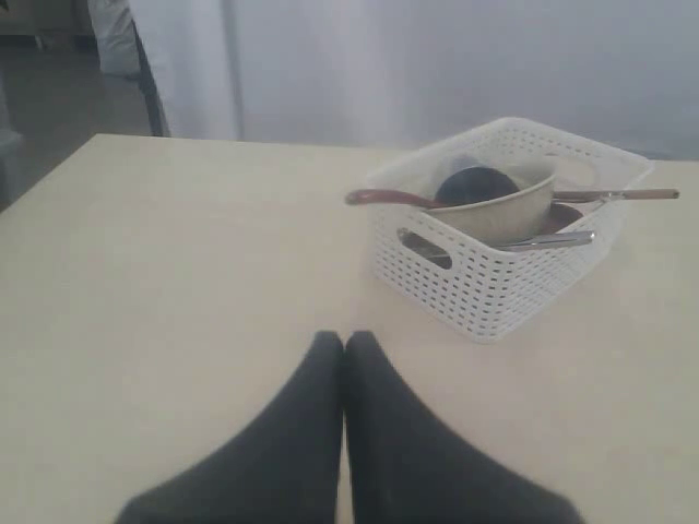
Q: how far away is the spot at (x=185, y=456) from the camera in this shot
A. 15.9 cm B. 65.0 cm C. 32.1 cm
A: C. 32.1 cm
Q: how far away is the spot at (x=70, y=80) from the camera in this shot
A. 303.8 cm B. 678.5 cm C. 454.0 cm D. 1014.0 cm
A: A. 303.8 cm
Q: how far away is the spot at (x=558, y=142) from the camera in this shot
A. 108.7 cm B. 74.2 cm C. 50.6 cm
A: C. 50.6 cm
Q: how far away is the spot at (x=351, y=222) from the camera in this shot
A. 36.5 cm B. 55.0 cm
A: B. 55.0 cm
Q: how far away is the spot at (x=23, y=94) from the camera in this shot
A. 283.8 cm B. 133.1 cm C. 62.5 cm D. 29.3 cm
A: A. 283.8 cm
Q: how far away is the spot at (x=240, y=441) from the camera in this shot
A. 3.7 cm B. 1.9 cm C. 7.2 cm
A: C. 7.2 cm
